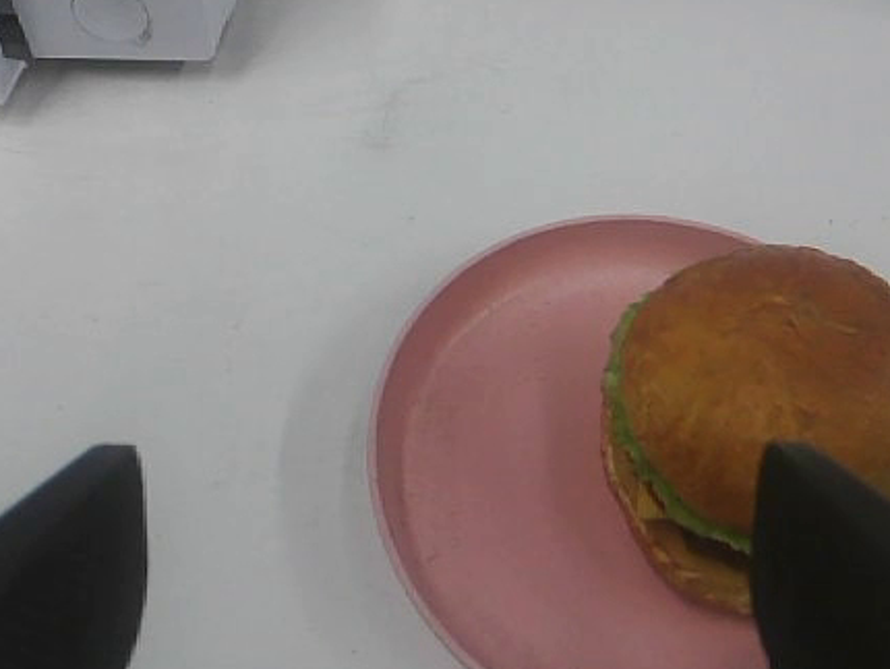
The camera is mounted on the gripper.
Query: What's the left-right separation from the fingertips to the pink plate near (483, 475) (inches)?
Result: right 0.6 inches
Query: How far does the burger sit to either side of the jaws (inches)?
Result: right 4.0 inches
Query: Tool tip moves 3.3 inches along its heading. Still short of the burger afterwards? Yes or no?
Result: yes
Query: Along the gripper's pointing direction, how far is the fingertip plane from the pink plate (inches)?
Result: 8.9 inches
